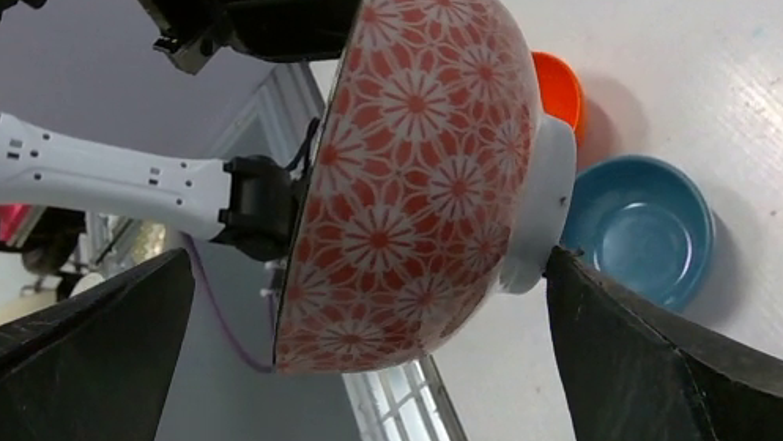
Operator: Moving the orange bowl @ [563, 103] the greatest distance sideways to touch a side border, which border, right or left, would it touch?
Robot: left
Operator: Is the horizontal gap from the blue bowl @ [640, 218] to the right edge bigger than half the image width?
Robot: no
